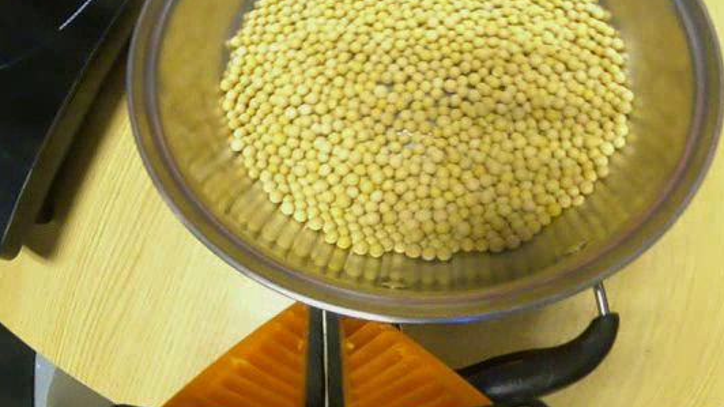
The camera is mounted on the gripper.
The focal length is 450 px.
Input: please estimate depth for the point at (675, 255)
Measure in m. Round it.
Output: Somewhere near 0.19 metres.
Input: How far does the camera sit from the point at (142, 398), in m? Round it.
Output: It's 0.21 metres away.
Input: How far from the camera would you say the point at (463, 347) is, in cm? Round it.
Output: 19 centimetres from the camera.
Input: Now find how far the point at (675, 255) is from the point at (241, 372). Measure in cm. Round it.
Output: Straight line: 21 centimetres.
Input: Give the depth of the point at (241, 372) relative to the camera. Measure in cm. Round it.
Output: 10 centimetres, roughly.
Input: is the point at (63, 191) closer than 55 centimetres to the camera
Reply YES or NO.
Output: YES
